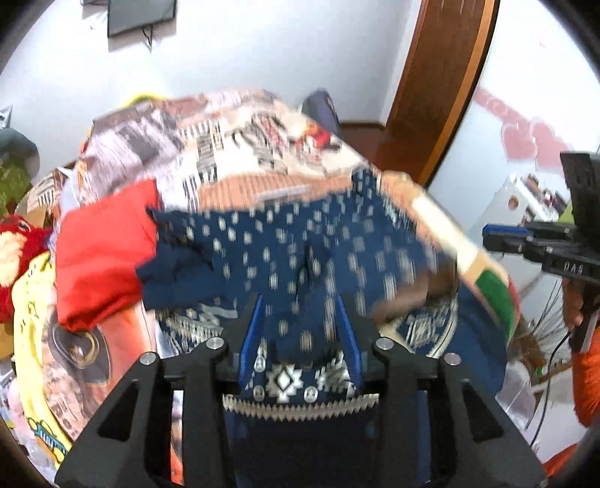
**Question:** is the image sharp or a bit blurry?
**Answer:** A bit blurry and smeared.

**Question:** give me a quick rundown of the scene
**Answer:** A gripper is reaching over a bed-like surface covered in a printed cloth, with dark blue patterned fabric bunched between its jaws and a plain red cloth to the left. Behind it are a pale wall and a brown door, with pink heart decorations on the wall to the right. Another black device is held up at the right edge, next to an orange sleeve.

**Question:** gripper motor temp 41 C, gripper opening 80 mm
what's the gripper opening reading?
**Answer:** 80 mm

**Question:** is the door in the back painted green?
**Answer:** No, it's brown.

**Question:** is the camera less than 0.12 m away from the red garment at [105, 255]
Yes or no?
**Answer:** No.

